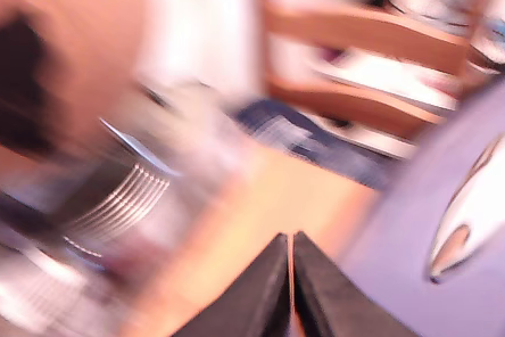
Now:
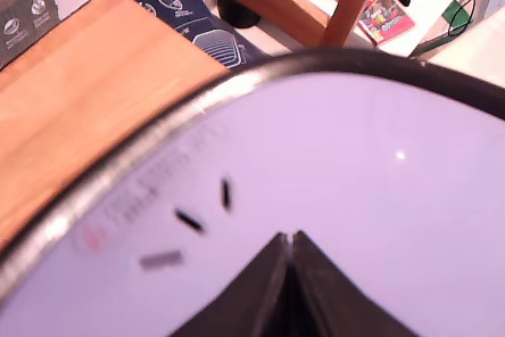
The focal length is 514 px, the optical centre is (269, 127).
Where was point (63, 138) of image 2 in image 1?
hidden
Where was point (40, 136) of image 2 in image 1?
hidden
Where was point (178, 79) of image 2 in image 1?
[337, 209]
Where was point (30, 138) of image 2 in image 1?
hidden
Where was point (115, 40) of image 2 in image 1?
[282, 189]
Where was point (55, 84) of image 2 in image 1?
[249, 235]
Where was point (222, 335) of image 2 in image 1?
on the gripper
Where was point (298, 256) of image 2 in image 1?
on the gripper
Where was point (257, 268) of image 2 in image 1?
on the gripper
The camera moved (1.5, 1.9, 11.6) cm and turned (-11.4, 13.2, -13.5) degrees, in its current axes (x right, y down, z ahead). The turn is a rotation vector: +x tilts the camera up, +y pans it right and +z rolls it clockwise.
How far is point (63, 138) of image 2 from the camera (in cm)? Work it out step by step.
Match in image 1: hidden, so can't triangulate
Estimated depth: about 40.1 cm
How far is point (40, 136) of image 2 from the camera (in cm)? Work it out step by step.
Match in image 1: hidden, so can't triangulate
Estimated depth: about 39.8 cm
